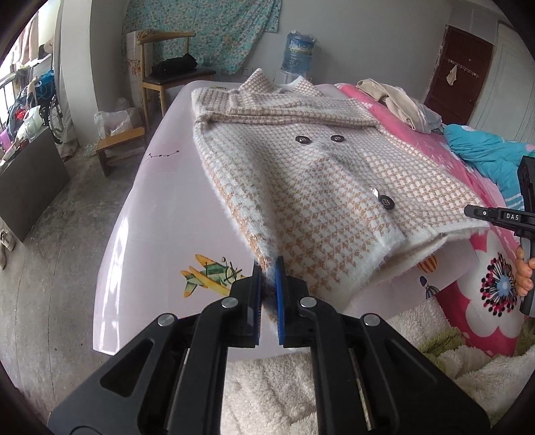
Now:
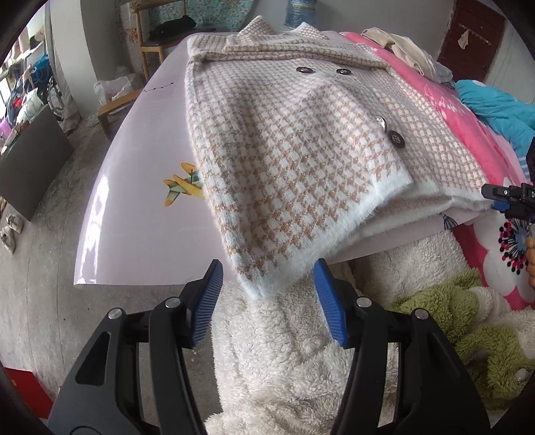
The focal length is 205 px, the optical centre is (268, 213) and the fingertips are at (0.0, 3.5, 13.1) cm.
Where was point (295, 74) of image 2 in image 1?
[294, 144]
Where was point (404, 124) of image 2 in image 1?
[393, 184]
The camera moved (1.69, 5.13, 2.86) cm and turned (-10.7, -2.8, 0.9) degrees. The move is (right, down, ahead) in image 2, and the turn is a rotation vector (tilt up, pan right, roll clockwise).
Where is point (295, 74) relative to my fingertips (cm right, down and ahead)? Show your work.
In image 1: (294, 144)
Lens distortion: too large to triangulate
Depth ~ 23.8 cm
Right of the camera ~ 3.8 cm
Down from the camera ~ -19.5 cm
From the fingertips = (right, down, depth) - fingertips = (3.8, -19.5, 23.8) - (0.0, 3.5, 13.1) = (3.8, -23.0, 10.7) cm
Between the fingers? no
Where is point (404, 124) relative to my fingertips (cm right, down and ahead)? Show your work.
In image 1: (393, 184)
Lens distortion: too large to triangulate
Depth ~ 21.9 cm
Right of the camera ~ 18.8 cm
Down from the camera ~ -12.4 cm
From the fingertips = (right, down, depth) - fingertips = (18.8, -12.4, 21.9) - (0.0, 3.5, 13.1) = (18.8, -15.9, 8.8) cm
Between the fingers? no
